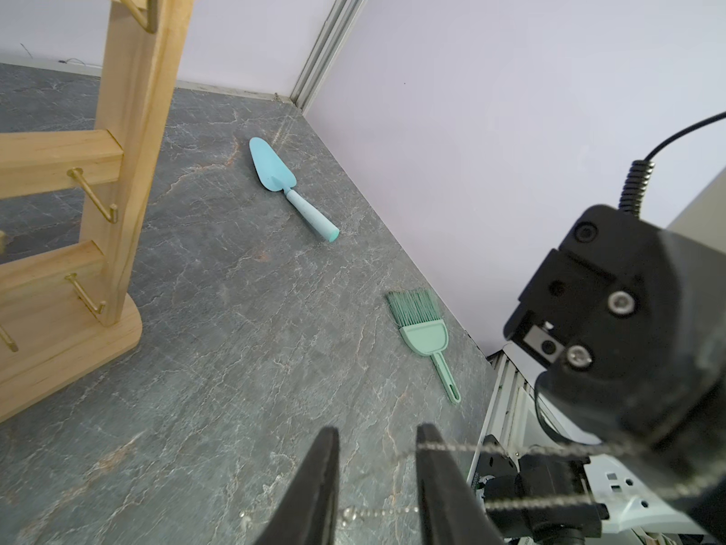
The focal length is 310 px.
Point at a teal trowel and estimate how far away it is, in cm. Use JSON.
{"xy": [276, 176], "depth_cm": 49.9}
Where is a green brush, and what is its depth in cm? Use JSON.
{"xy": [421, 326], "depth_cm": 53.5}
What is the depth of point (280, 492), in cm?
28.3
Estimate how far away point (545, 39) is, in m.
0.50
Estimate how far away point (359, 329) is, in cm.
45.3
